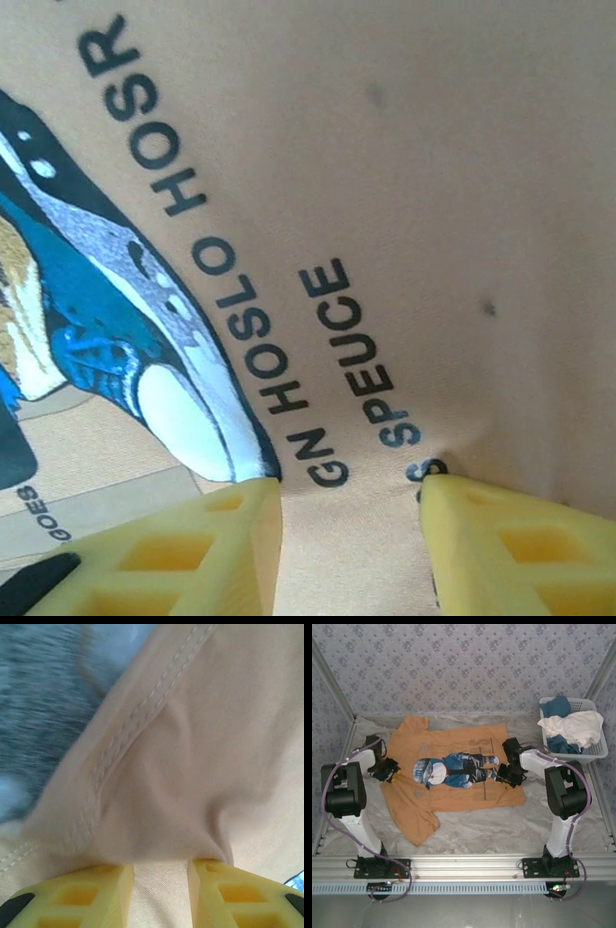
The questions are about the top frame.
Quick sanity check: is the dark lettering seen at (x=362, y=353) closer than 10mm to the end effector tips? no
